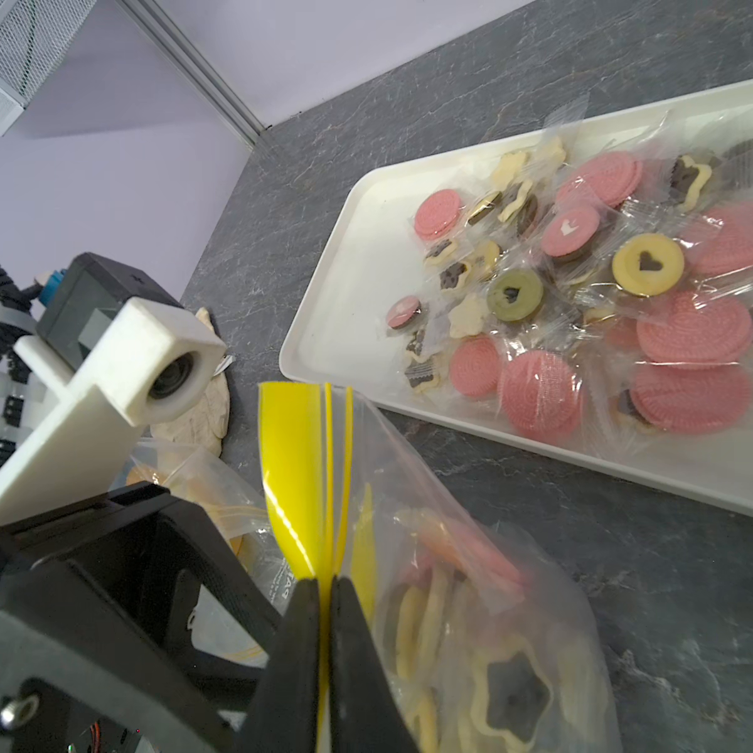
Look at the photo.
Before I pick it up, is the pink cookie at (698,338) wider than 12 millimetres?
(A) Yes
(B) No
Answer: (A) Yes
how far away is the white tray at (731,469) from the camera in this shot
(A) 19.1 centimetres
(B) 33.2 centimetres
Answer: (A) 19.1 centimetres
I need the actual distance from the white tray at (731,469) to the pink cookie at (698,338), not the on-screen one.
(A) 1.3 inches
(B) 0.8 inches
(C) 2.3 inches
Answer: (C) 2.3 inches
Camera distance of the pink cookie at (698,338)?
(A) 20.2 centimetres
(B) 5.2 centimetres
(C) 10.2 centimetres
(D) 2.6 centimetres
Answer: (A) 20.2 centimetres
